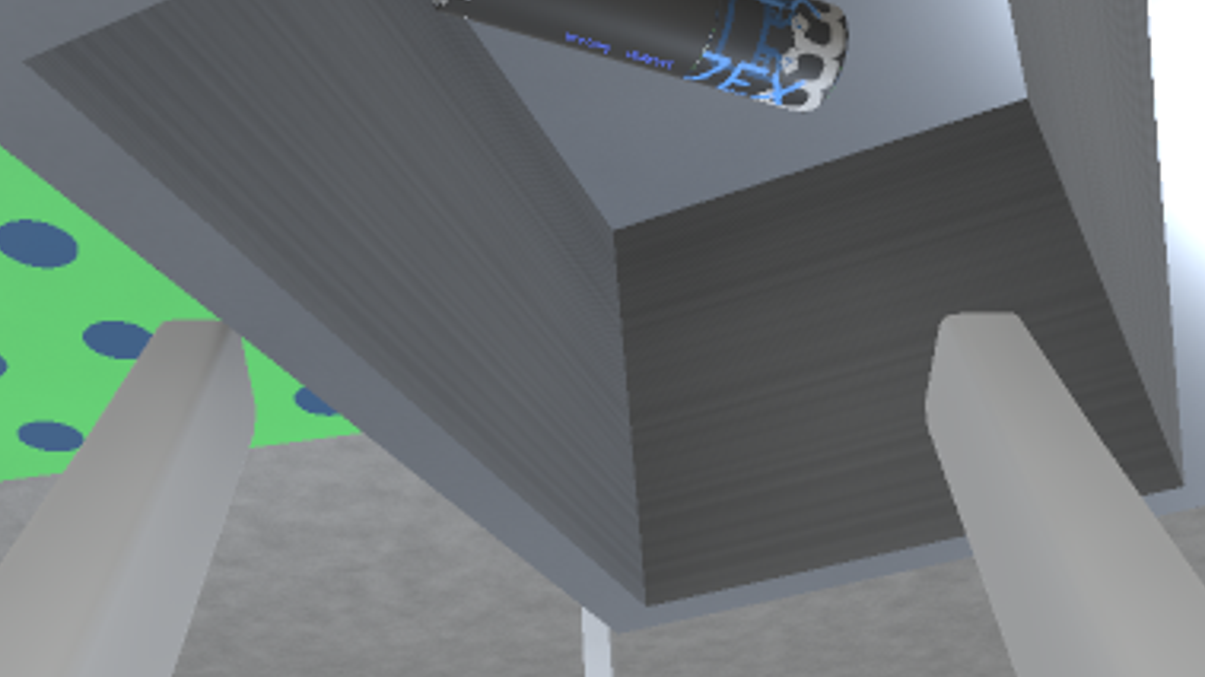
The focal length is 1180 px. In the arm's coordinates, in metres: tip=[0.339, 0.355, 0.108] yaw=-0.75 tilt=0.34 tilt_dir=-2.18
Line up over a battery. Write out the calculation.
Battery: at (637, 4)
Going straight down, the gripper lands at: (569, 37)
Gap right in the picture ~ 0.009 m
Gap up in the picture ~ 0.004 m
Picture right, in the arm's axes = (cos(yaw), sin(yaw)) = (cos(-0.75), sin(-0.75)) = (0.732, -0.682)
Picture up, in the arm's axes = (-sin(yaw), cos(yaw)) = (0.682, 0.732)
Move = gap right * picture right + gap up * picture up = 0.009 * (0.732, -0.682) + 0.004 * (0.682, 0.732) = (0.009, -0.003) m
Target = tip + move = (0.339, 0.355) + (0.009, -0.003) = (0.348, 0.352) m
Length of the move = sqrt(0.009**2 + (-0.003)**2) = 0.009 m
Already lined up (within 0.02 m)? 0.009 < 0.02, so yes
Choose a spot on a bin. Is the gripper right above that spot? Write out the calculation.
Bin: at (589, 214)
Going straight down, the gripper lands at: (569, 37)
Gap right in the picture ~ 0.003 m
Gap up in the picture ~ -0.044 m
Picture right, in the arm's axes = (cos(yaw), sin(yaw)) = (cos(-0.75), sin(-0.75)) = (0.732, -0.682)
Picture up, in the arm's axes = (-sin(yaw), cos(yaw)) = (0.682, 0.732)
Move = gap right * picture right + gap up * picture up = 0.003 * (0.732, -0.682) + (-0.044) * (0.682, 0.732) = (-0.028, -0.034) m
Target = tip + move = (0.339, 0.355) + (-0.028, -0.034) = (0.311, 0.321) m
Length of the move = sqrt((-0.028)**2 + (-0.034)**2) = 0.044 m
Lined up (within 0.02 m)? 0.044 >= 0.02, so no
